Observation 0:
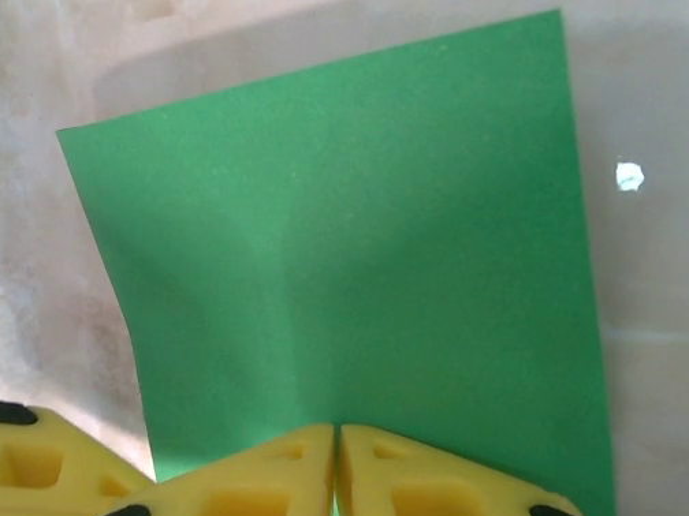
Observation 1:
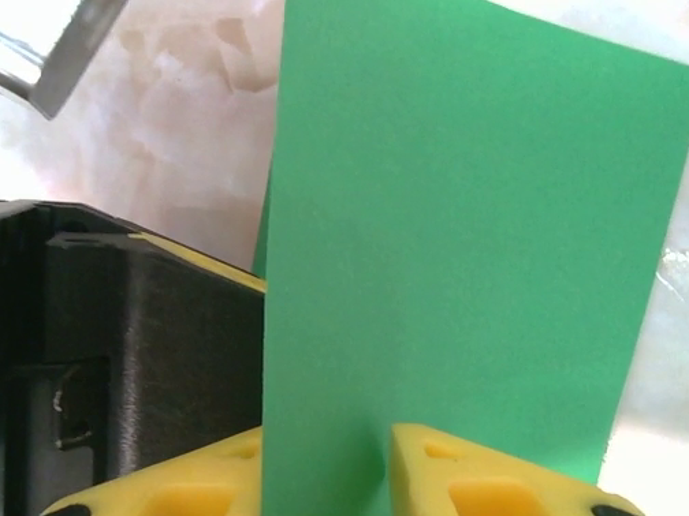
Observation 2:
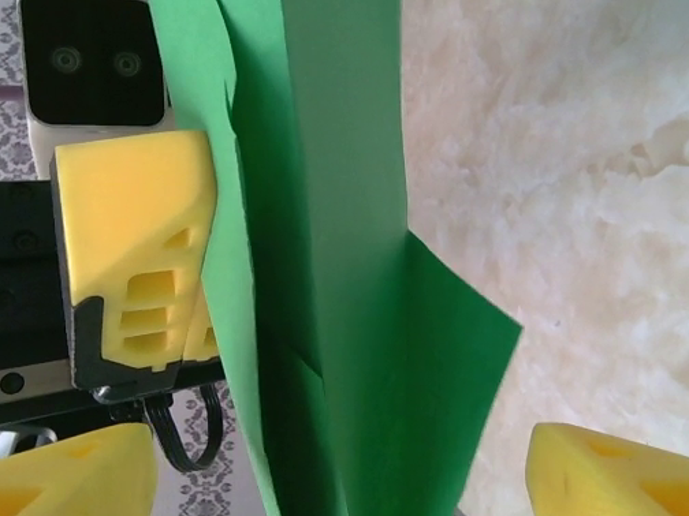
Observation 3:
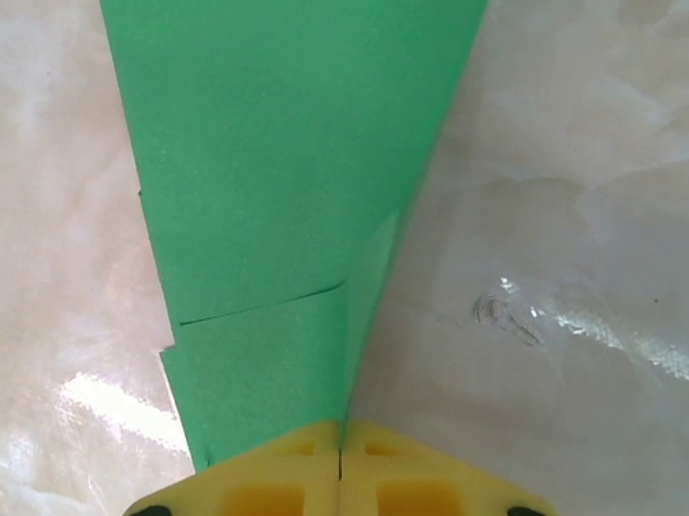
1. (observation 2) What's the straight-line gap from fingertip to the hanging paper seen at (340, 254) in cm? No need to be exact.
Around 3 centimetres
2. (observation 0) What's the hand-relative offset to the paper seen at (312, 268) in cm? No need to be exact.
0 centimetres to the left / 3 centimetres up / 1 centimetre forward
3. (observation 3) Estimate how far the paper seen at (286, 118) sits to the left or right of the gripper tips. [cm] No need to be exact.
1 centimetre to the left
